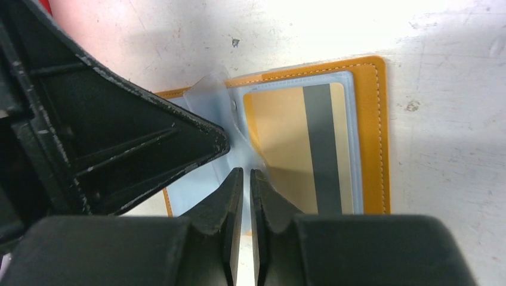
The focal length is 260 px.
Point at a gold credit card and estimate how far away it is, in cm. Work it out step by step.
Position in the image: (296, 115)
Edges: (261, 156), (348, 147)
Span in pixels = √((348 − 261)² + (156 − 147)²) = 87 px
Actual span ≈ 4.7 cm
Depth = focal length × actual span / span in pixels = 260 × 4.7 / 87 = 14.0 cm
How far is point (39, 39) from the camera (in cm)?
8.8
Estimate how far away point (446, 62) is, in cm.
10.1
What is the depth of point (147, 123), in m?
0.121
